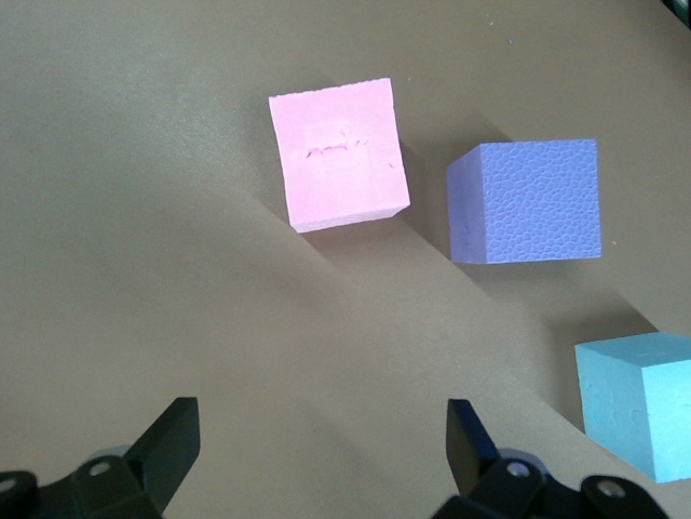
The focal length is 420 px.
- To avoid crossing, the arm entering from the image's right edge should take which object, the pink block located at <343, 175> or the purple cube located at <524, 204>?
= the purple cube
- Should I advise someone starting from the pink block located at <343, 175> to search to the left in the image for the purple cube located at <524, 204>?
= no
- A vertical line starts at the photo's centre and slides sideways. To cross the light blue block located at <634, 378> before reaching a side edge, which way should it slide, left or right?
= right
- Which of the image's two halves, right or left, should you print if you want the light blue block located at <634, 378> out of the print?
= left
